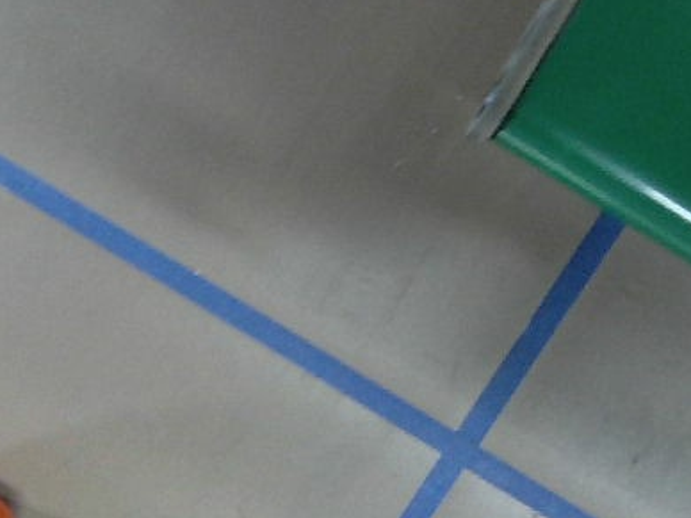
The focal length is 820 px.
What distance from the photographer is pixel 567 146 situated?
0.221 m

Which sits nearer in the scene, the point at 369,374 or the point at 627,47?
the point at 627,47

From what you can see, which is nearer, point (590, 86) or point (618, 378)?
point (590, 86)

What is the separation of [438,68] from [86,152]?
0.130 m

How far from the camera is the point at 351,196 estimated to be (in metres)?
0.297

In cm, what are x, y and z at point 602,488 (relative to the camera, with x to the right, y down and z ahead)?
(9.7, 8.6, 30.9)

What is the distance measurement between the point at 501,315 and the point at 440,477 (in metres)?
0.066

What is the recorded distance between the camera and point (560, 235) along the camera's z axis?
0.967ft

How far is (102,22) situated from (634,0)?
0.593 ft

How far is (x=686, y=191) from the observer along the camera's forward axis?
0.722 ft

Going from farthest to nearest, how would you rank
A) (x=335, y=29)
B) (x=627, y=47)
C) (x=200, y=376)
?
(x=200, y=376) → (x=335, y=29) → (x=627, y=47)

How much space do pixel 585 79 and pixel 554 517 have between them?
17.5 cm

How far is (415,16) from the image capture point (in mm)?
286

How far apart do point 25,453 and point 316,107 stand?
0.170 m

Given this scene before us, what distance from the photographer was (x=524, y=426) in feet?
1.006

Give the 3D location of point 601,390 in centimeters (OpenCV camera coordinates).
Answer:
(9.5, 4.9, 30.3)

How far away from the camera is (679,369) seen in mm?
301

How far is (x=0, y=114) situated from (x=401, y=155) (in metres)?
0.144

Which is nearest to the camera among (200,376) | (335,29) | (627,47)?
(627,47)

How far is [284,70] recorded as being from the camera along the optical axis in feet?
0.956

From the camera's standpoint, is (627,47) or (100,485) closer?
(627,47)

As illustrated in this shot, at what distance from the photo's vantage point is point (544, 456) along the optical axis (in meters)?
0.308

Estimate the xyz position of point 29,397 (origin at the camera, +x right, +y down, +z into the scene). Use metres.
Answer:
(-0.118, 0.052, 0.314)
